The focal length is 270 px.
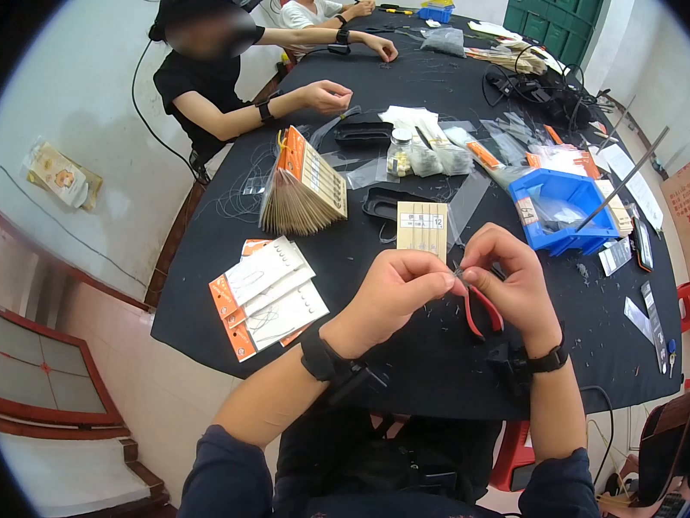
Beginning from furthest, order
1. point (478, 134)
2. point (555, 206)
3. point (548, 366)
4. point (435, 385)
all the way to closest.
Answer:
point (478, 134) → point (555, 206) → point (435, 385) → point (548, 366)

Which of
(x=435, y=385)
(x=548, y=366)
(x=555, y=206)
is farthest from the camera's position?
(x=555, y=206)

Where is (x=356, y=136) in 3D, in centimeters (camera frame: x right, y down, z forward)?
(1.8, -23.3, 46.6)

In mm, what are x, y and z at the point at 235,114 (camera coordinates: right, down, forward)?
(-244, -320, 487)

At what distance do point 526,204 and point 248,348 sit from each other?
461 mm

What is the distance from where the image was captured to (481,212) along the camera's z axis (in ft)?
1.27

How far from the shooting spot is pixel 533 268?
0.21 metres

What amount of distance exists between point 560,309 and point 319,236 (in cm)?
39.2

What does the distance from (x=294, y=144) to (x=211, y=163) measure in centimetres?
57.7

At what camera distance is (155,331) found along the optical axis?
1.155 feet

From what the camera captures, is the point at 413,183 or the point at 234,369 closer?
the point at 234,369

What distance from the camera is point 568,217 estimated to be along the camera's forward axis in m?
0.31

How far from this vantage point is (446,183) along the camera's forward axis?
41.0 centimetres

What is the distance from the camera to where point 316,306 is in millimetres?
344

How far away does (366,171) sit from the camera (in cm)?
43.4

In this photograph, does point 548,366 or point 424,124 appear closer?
point 548,366

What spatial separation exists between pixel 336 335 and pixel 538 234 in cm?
31.9

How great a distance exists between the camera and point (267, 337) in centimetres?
32.7

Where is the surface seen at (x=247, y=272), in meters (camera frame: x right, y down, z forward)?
(-0.139, 0.018, 0.363)

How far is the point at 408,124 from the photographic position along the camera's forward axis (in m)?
0.47

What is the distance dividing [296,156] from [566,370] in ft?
1.31

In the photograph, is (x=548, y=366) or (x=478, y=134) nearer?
(x=548, y=366)

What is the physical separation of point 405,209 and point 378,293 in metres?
0.17
